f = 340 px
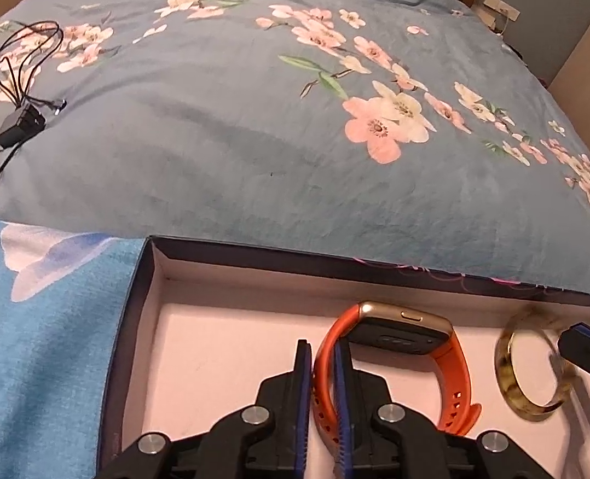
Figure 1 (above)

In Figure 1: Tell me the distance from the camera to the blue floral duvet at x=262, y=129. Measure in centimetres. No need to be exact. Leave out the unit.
29
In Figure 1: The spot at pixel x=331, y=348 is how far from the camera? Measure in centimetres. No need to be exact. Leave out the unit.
11
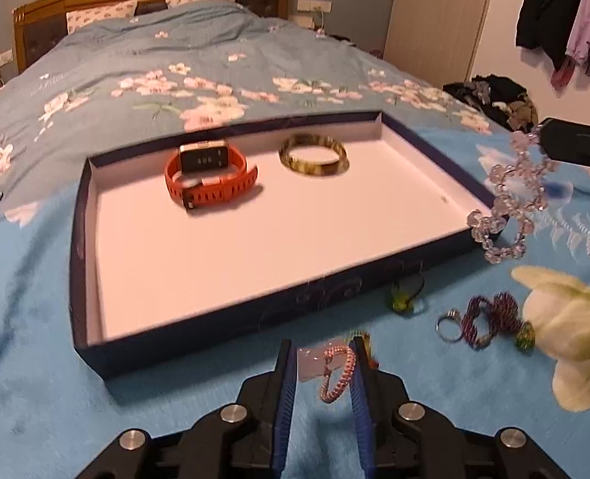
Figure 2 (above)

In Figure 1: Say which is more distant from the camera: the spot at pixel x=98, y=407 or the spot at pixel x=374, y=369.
spot at pixel x=374, y=369
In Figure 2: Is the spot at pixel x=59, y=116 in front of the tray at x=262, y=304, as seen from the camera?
No
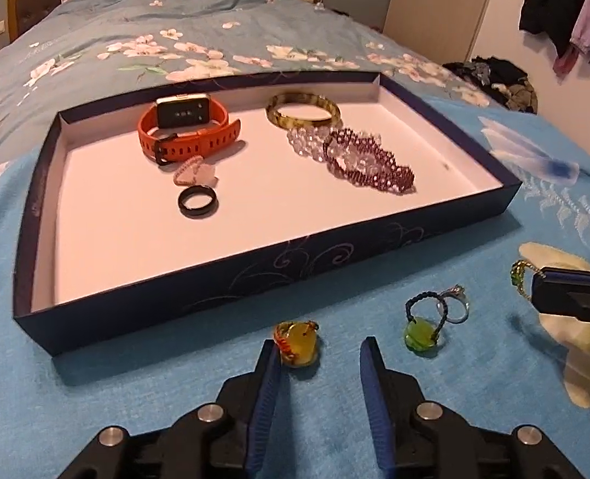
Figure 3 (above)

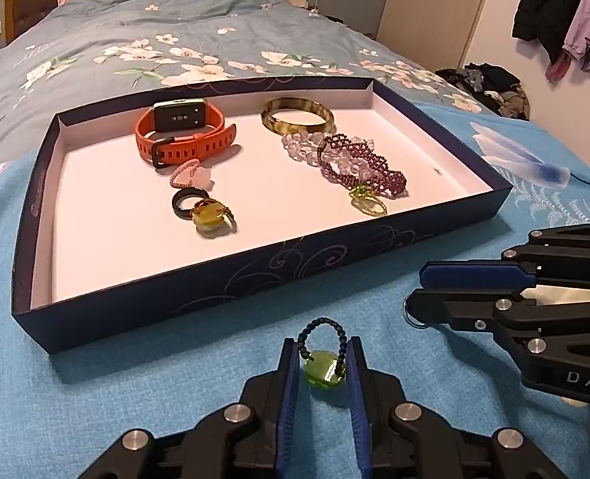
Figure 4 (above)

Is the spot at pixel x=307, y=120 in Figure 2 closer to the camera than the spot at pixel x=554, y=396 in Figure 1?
No
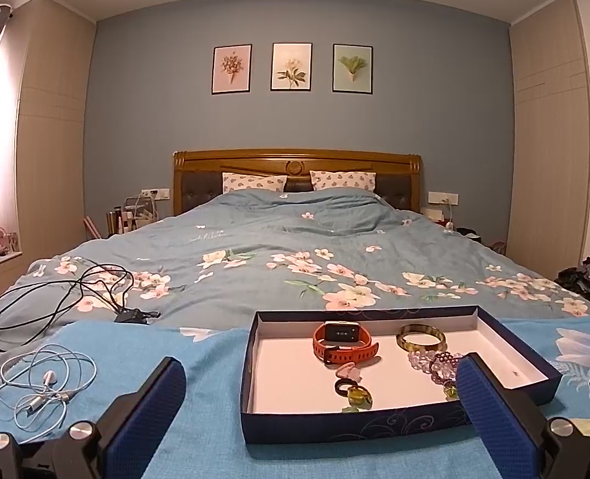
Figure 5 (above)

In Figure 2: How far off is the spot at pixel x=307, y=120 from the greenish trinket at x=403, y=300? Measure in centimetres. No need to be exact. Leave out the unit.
20
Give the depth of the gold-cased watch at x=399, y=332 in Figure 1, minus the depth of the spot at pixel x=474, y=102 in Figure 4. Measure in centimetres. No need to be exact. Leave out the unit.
-61
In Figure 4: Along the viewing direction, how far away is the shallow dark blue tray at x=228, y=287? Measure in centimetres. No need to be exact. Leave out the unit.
14
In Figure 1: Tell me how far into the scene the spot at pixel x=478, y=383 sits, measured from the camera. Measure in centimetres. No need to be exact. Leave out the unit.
14
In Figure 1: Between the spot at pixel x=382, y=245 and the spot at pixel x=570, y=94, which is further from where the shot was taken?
spot at pixel x=570, y=94
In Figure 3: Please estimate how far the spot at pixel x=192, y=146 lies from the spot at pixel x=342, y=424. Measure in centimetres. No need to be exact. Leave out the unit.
18
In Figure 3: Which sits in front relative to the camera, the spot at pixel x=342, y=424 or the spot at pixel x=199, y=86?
spot at pixel x=342, y=424
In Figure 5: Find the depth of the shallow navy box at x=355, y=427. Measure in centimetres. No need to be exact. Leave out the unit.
22
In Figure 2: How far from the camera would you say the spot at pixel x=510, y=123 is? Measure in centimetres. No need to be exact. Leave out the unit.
130
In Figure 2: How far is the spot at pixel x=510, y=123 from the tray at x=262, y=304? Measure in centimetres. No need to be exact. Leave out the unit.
166
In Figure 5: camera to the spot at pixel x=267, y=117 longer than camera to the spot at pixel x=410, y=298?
Yes
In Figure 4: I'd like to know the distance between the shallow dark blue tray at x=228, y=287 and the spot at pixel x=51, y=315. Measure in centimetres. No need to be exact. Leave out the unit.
8
